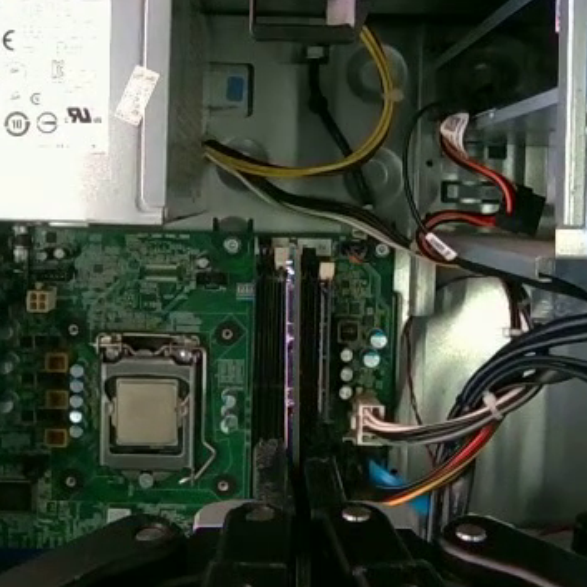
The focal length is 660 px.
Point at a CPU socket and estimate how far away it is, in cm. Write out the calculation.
Pixel: (150, 381)
Endpoints: (149, 335), (149, 471)
Size in the image = 471 - 335 = 136 px
Actual size ~ 6.6 cm
Depth = focal length * actual size / size in the image = 660 * 6.6 / 136 = 32.0 cm
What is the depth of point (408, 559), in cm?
9.3
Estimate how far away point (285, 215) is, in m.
0.328
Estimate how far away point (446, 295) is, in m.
0.335
